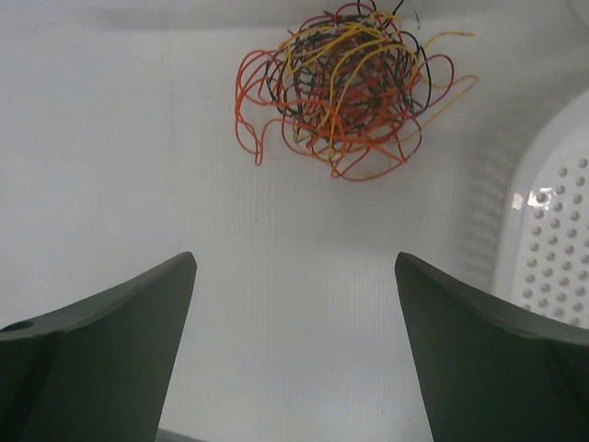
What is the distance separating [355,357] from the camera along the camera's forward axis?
0.322m

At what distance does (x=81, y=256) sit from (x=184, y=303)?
32.8cm

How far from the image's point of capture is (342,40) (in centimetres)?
25.4

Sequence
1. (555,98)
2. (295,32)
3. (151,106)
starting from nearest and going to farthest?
(555,98)
(295,32)
(151,106)

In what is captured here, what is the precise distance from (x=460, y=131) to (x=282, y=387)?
27.9 cm

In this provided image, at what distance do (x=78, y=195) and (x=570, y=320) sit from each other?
1.522 feet

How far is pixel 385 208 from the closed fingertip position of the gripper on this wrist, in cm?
16.1

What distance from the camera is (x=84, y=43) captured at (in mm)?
346

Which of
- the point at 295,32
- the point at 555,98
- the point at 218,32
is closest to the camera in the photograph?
the point at 555,98

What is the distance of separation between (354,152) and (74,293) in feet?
1.177

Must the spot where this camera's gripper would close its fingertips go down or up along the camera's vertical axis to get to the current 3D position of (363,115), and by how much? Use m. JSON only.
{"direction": "up", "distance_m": 0.099}

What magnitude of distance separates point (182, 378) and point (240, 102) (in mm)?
294

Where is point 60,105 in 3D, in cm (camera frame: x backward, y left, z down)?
(-37.0, 24.5, -12.5)

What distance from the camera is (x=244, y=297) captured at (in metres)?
0.346

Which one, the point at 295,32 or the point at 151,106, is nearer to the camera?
the point at 295,32

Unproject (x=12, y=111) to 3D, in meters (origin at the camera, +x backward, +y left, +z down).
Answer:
(-0.392, 0.312, -0.126)

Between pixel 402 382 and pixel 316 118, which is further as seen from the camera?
pixel 402 382

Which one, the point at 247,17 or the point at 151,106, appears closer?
the point at 247,17

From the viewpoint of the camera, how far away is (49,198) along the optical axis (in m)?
0.399

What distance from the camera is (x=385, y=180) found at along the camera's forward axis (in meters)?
0.285

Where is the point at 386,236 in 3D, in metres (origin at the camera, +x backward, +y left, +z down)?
(-0.293, -0.075, 0.008)

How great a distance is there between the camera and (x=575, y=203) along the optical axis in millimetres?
244

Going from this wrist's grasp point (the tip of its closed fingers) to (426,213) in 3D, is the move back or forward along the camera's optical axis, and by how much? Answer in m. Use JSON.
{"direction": "forward", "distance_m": 0.131}

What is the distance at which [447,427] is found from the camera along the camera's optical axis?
0.327 ft

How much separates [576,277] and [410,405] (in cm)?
16.8

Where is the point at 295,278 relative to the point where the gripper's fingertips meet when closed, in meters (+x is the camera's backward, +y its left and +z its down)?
(-0.176, -0.002, 0.030)

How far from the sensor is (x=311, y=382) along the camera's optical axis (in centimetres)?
34.1
